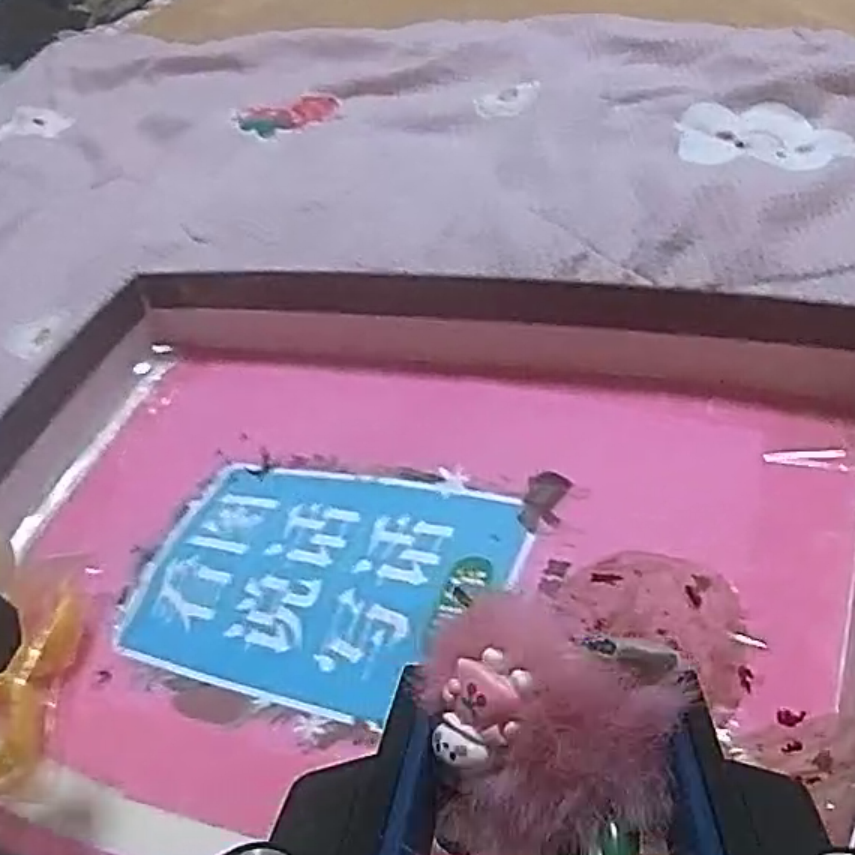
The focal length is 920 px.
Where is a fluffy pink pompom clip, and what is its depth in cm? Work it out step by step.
Pixel: (552, 741)
Edges: (423, 710), (666, 745)
Span in pixels = √((666 − 423)² + (745 − 710)²) = 246 px
Physical span ≈ 2.9 cm
Distance = focal length × physical span / span in pixels = 920 × 2.9 / 246 = 10.8 cm
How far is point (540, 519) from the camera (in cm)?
27.7
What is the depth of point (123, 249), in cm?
44.0
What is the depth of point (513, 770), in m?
0.103
